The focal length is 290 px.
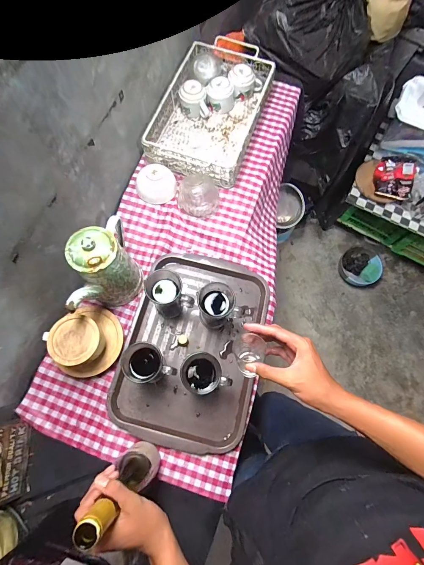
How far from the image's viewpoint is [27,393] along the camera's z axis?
65.2 cm

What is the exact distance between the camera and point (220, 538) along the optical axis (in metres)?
0.59

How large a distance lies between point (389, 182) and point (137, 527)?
1.37 m

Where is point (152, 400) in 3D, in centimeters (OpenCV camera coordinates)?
(-13.4, 26.6, 65.5)

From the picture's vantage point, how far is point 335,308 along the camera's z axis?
1.55m

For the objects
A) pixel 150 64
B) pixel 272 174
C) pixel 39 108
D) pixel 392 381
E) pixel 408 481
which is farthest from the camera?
pixel 392 381

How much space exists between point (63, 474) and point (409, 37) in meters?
1.86

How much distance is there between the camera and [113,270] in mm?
586

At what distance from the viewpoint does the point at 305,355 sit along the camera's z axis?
1.280 feet

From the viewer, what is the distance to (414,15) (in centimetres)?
110.5

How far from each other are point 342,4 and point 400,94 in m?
0.50

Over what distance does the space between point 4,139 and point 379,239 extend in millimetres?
1631

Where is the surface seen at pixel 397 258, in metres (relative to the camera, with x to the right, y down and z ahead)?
(1.042, -0.134, 1.630)

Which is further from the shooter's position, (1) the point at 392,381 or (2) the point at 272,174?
(1) the point at 392,381

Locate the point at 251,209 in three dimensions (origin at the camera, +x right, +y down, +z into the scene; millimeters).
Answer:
(106, -197, 787)

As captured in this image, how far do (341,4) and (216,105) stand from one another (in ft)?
1.69

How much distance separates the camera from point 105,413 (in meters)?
0.64

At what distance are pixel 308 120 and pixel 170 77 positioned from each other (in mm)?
527

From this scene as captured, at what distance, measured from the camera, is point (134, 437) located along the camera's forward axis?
2.072 ft

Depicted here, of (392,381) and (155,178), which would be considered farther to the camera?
(392,381)

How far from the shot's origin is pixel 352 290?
5.129 feet

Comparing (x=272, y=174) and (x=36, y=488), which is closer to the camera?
(x=36, y=488)

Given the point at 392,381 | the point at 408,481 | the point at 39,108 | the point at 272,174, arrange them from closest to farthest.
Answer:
1. the point at 408,481
2. the point at 39,108
3. the point at 272,174
4. the point at 392,381
